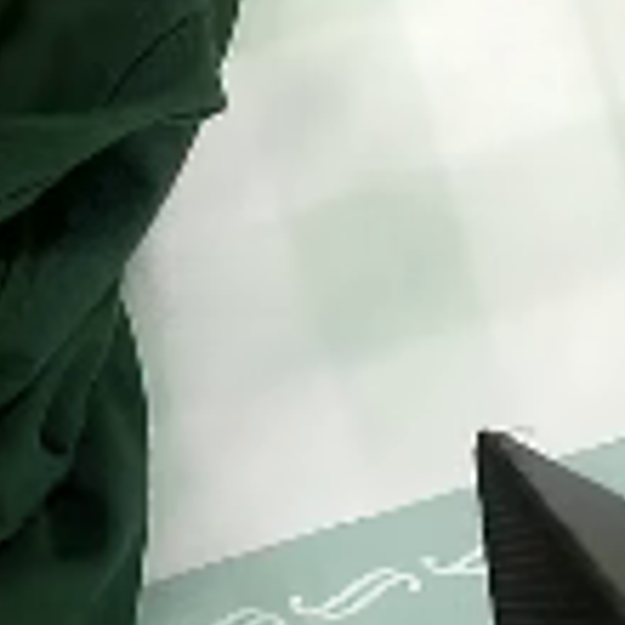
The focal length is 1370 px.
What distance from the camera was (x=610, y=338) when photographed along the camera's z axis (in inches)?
12.91

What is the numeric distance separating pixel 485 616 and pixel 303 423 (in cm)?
6.6

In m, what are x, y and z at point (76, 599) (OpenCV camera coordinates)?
(-0.052, 0.063, 0.301)

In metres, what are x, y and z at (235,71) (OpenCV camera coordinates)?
(-0.017, -0.055, 0.310)

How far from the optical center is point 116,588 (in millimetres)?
312

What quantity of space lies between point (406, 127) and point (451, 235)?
2.8 cm

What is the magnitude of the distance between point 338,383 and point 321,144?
2.24 inches

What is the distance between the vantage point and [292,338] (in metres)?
0.324

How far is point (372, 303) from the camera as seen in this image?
12.72 inches

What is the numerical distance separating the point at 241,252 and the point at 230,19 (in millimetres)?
54

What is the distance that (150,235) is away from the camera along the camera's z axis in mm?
316

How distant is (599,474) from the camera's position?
334mm

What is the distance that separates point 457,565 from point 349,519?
2.9cm

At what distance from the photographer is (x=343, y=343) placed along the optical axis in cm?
32.5

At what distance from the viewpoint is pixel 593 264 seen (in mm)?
324

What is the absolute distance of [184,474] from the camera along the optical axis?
329 mm

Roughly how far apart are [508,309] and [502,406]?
0.077ft

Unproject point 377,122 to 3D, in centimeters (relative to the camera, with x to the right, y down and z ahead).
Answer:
(1.5, -4.4, 31.4)
